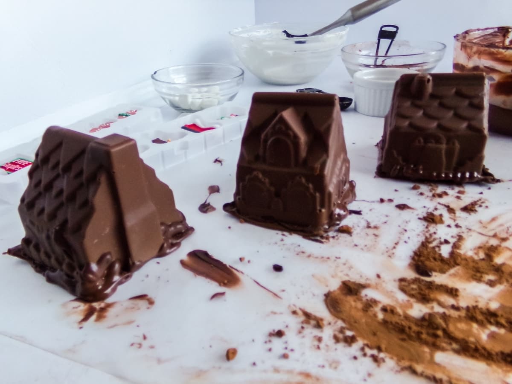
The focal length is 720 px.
i wonder if the white ceramic ramekin @ (376, 89) is wider than 84 millimeters
1. No 2. Yes
1
how far away is the glass bowl with melted chocolate @ (394, 55) from the camera in this shot
1. 278 millimeters 2. 1648 millimeters 3. 503 millimeters 4. 911 millimeters
4
Measure the small glass bowl @ (286, 51) to the glass bowl with melted chocolate @ (394, 55), straight line.
1. 139 millimeters 2. 258 millimeters
1
